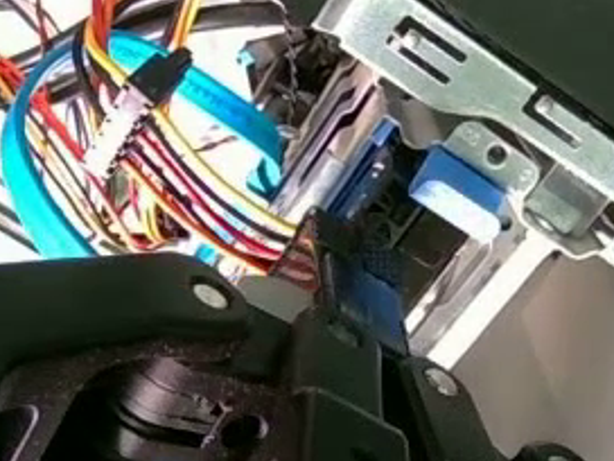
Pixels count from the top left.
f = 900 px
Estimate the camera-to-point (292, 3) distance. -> 14.2 centimetres
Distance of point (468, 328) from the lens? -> 17.3 centimetres
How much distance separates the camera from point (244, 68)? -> 30.9 centimetres
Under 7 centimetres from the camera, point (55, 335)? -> no
